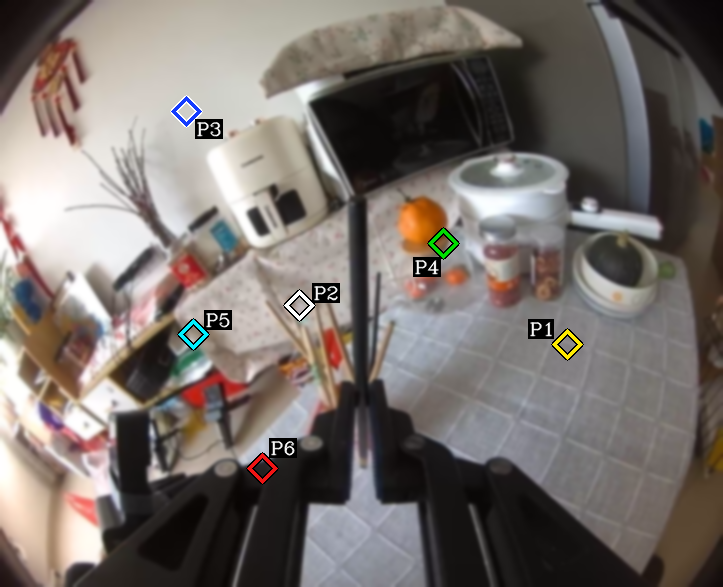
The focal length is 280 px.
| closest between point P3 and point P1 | point P1 |
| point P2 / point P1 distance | 60.6cm |
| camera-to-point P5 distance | 67.5cm |
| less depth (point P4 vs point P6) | point P6 |
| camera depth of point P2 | 70.8cm |
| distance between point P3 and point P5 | 70.0cm |
